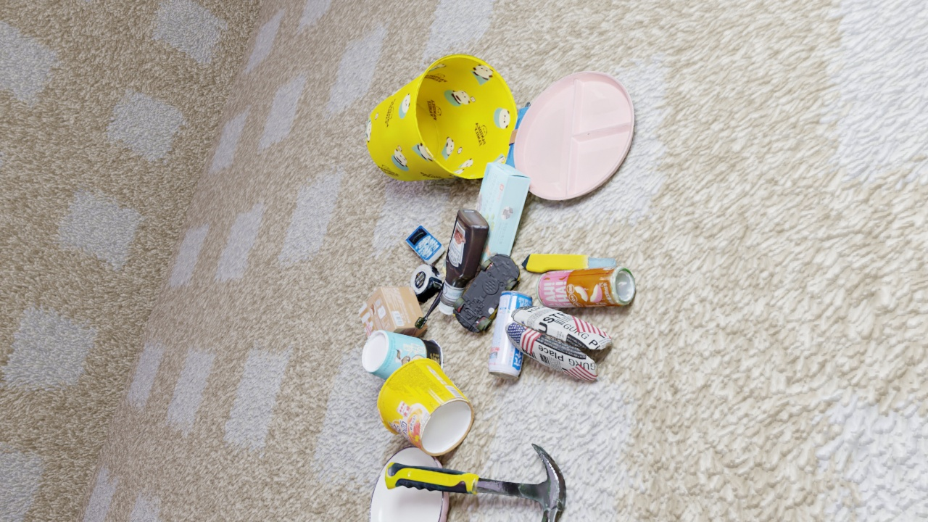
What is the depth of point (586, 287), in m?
0.96
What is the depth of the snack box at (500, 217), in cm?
116.4
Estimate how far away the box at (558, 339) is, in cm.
98.0
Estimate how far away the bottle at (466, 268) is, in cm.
117.5
